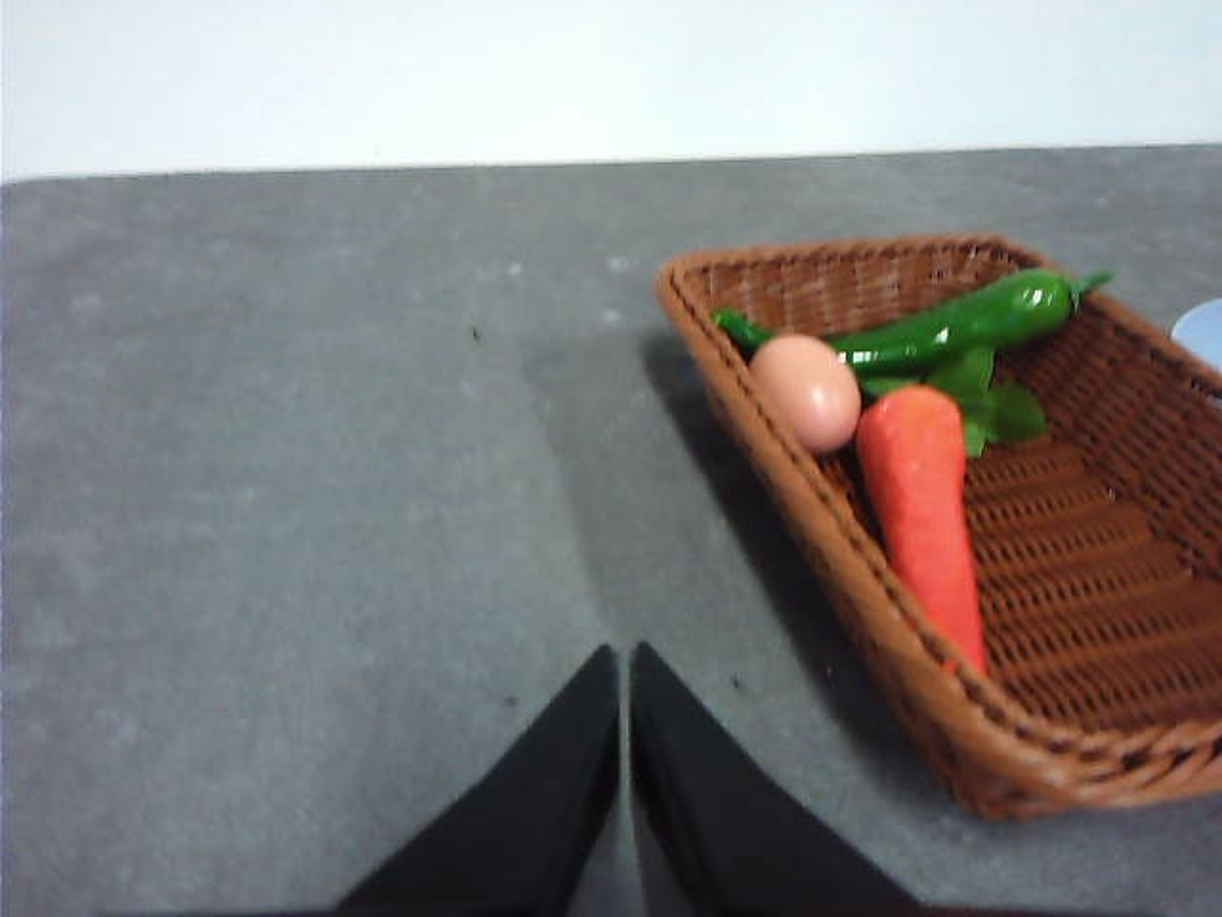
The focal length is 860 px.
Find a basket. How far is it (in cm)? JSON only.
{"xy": [841, 554], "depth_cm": 25.1}
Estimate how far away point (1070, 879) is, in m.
0.24
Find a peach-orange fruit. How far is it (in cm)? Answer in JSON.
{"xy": [802, 392], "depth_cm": 35.3}
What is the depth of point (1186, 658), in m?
0.29
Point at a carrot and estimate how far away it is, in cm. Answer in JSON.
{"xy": [927, 512], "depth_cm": 30.1}
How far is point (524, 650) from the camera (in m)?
0.30
